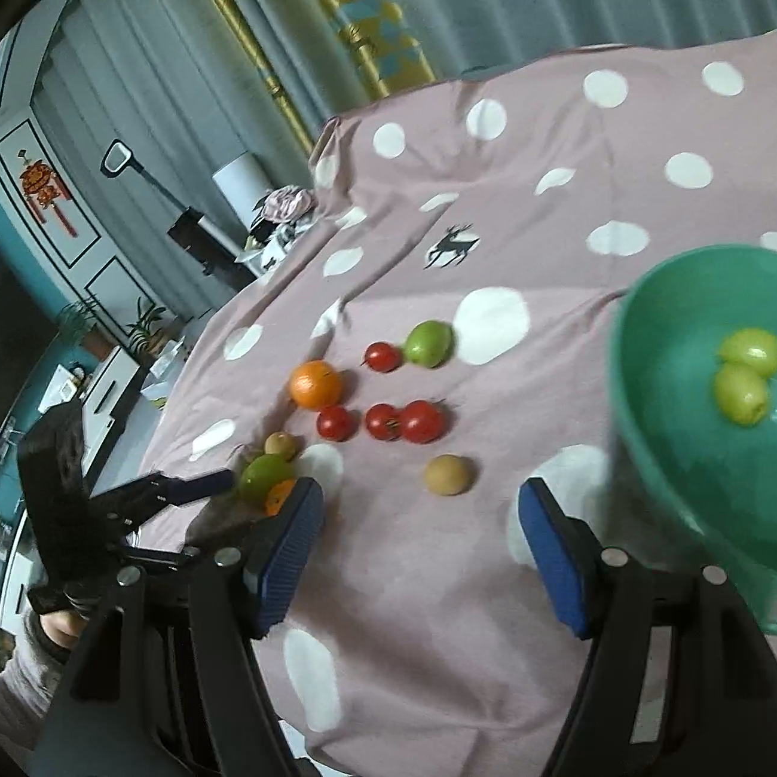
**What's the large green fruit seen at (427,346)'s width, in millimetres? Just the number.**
36

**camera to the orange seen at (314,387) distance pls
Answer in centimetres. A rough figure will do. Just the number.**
30

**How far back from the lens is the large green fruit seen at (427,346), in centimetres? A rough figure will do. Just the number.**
29

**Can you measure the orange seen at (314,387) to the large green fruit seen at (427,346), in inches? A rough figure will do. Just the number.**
4

